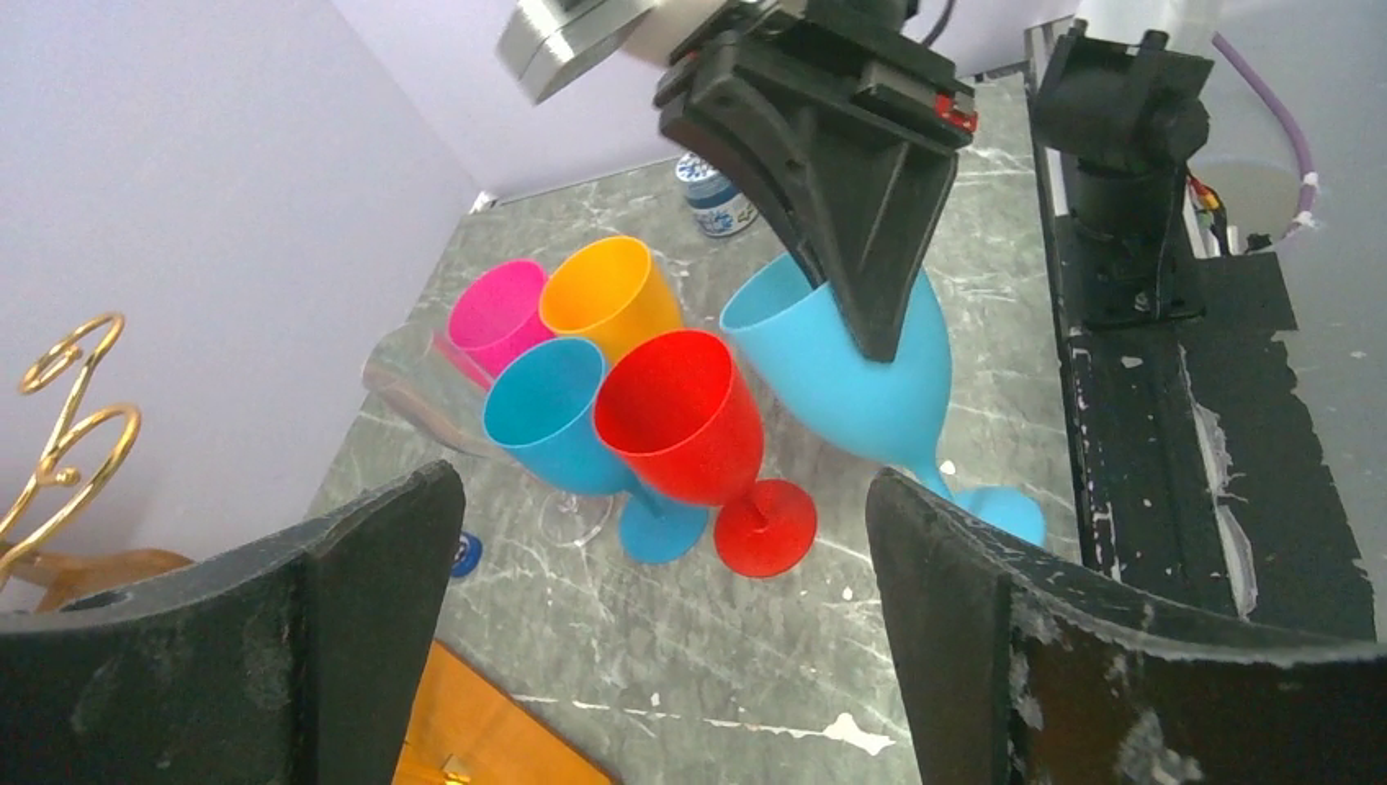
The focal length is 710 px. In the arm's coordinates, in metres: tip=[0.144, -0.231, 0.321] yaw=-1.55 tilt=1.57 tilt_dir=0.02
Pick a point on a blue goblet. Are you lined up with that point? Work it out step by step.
Blue goblet: pixel (537, 412)
Going straight down, the gripper lands at: (918, 771)
Error right in the image ≈ -0.185 m
Error up in the image ≈ 0.202 m
Image right, in the arm's axes = (cos(yaw), sin(yaw)) = (cos(-1.55), sin(-1.55)) = (0.021, -1.000)
Image up, in the arm's axes = (-sin(yaw), cos(yaw)) = (1.000, 0.021)
Move = error right × image right + error up × image up = -0.185 × (0.021, -1.000) + 0.202 × (1.000, 0.021) = (0.198, 0.189) m
Target = tip + move = (0.144, -0.231) + (0.198, 0.189) = (0.342, -0.042) m
Length of the move = √(0.198² + 0.189²) = 0.274 m
Lined up (within 0.02 m)? 0.274 ≥ 0.02, so no
